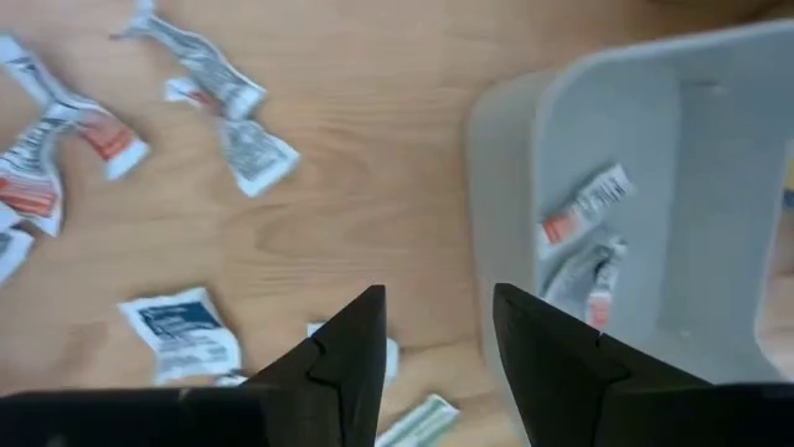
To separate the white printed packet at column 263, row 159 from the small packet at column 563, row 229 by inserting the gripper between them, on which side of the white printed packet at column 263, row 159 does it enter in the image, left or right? Right
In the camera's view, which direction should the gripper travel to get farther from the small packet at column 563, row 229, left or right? Left
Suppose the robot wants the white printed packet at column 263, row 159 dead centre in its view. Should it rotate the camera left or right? Left
